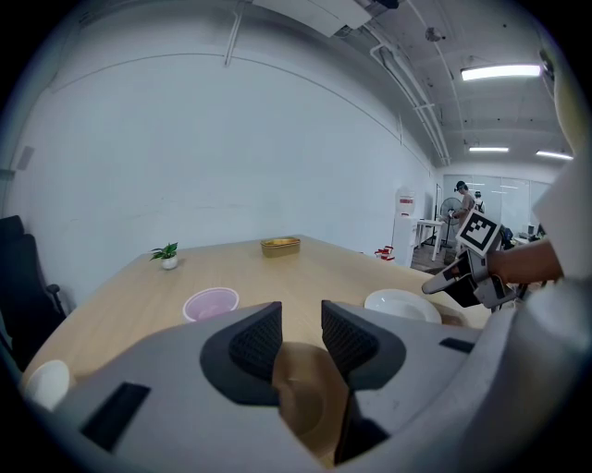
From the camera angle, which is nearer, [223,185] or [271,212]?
[223,185]

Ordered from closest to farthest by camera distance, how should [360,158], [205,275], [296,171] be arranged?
[205,275]
[296,171]
[360,158]

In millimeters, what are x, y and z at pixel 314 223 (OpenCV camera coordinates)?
(134, -102, 1126)

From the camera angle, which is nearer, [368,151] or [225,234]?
[225,234]

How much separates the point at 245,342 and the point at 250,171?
3.041ft

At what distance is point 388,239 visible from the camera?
6.321 feet

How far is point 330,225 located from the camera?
122.4 cm

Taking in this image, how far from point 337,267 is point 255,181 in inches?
28.45

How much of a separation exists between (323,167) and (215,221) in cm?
91.3

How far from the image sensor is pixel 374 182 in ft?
4.941

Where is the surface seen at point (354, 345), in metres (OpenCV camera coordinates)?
(0.034, 0.066, 0.067)

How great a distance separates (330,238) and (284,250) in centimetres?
76.1

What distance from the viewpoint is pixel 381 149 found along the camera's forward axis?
153.1 centimetres

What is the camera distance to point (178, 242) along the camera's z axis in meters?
0.664

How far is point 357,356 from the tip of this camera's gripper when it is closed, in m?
0.056

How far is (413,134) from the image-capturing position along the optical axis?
2216 millimetres

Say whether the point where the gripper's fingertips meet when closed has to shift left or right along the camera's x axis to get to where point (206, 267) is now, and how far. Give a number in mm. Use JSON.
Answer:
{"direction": "left", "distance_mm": 337}

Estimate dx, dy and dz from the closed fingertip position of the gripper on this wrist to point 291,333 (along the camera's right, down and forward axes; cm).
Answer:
(-1.9, 10.9, 9.4)

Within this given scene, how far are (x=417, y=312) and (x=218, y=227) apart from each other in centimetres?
94.0

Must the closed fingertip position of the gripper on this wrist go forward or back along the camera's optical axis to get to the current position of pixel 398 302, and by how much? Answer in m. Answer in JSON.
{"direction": "forward", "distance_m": 0.146}

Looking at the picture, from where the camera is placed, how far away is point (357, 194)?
1.365 metres

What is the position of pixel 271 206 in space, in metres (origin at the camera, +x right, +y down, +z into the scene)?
(-0.183, -0.198, 0.924)

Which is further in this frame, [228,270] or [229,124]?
[229,124]

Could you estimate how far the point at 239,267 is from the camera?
457 millimetres

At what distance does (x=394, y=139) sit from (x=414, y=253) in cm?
245.8

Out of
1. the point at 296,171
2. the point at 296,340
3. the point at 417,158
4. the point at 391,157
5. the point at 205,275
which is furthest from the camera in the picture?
the point at 417,158

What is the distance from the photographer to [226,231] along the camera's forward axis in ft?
2.620
